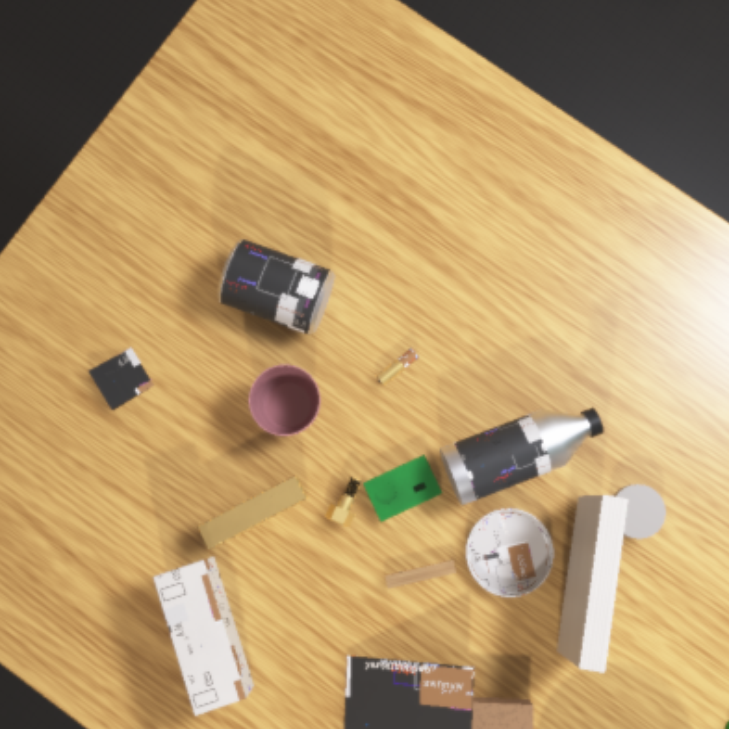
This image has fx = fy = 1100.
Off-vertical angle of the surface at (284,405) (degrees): 90°
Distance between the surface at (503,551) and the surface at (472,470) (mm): 113 mm
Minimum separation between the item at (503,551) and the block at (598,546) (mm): 20 mm
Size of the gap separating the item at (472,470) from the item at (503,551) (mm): 21 mm
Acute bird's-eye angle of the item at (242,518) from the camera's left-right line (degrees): 28°
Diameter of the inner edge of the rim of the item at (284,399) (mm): 72 mm
